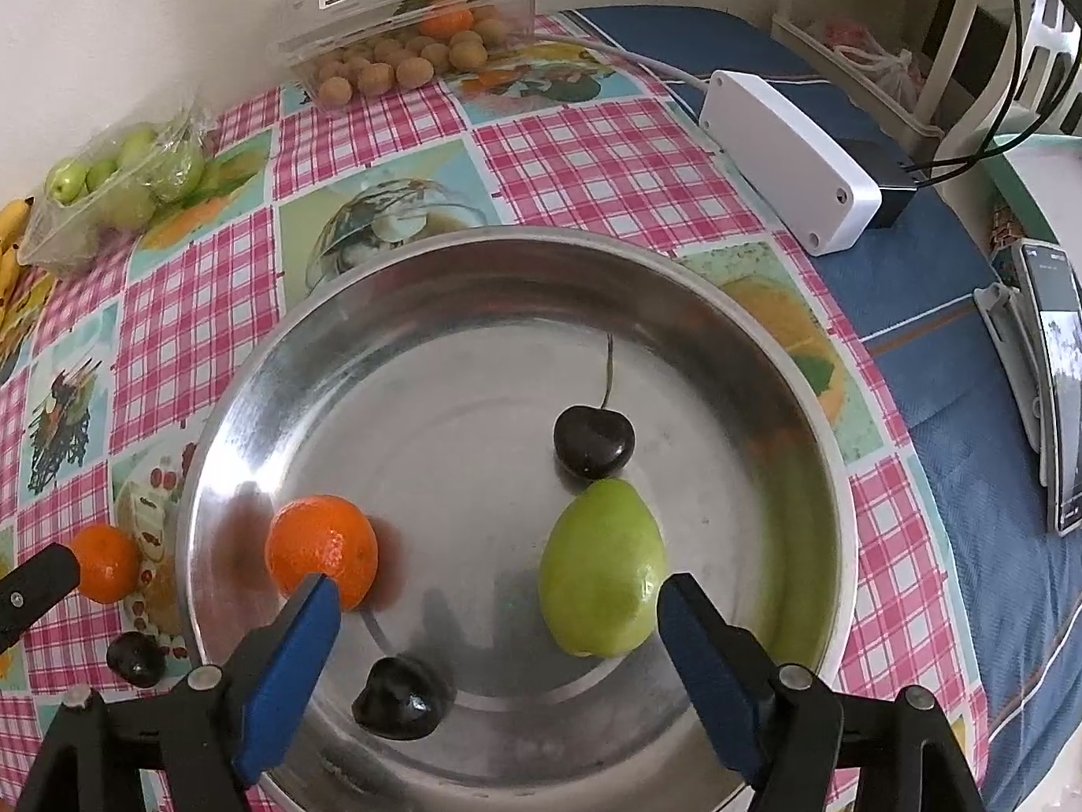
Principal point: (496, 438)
Question: How is the dark cherry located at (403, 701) positioned relative to the camera? Give its x, y, z in centimeters, where the axes are x right, y down, z forward.
Answer: (-2.9, 7.9, 13.7)

Question: Hey, could you tell me where the green pear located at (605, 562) sits relative to the gripper camera? Give me x, y, z in centimeters, with the axes defined as x right, y down, z forward.
Answer: (3.1, 3.1, 13.0)

